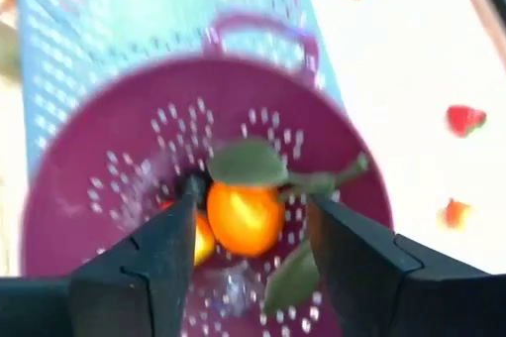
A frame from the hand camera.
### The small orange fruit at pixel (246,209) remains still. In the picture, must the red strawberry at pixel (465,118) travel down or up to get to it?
Down.

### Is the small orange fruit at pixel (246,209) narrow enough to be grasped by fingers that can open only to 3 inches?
Yep.

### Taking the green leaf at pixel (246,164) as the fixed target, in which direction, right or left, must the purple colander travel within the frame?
Right.

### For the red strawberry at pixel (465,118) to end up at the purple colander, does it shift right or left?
Left.

